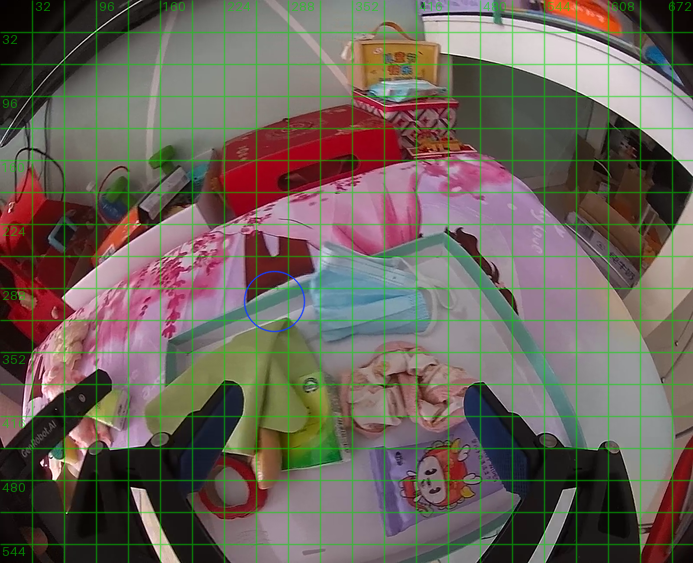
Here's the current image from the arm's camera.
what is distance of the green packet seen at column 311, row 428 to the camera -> 0.155 meters.
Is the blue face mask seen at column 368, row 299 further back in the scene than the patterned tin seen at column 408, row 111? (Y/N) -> N.
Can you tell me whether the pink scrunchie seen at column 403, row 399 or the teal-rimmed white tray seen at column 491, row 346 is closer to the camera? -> The pink scrunchie.
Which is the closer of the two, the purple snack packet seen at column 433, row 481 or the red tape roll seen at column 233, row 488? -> The purple snack packet.
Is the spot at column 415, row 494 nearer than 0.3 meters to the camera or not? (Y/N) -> Y.
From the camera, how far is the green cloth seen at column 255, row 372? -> 0.163 meters.
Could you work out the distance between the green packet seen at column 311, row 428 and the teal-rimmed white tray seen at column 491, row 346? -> 0.152 meters.
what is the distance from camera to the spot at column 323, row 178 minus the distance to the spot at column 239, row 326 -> 0.198 meters.
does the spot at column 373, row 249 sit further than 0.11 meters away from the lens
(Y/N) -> Y.
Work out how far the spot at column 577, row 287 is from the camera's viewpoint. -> 0.213 meters.
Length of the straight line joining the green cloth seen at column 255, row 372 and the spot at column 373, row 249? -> 0.176 meters.
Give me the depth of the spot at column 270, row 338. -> 0.184 meters.
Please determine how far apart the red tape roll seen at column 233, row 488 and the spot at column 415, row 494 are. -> 0.138 meters.
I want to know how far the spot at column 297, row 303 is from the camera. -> 0.237 meters.
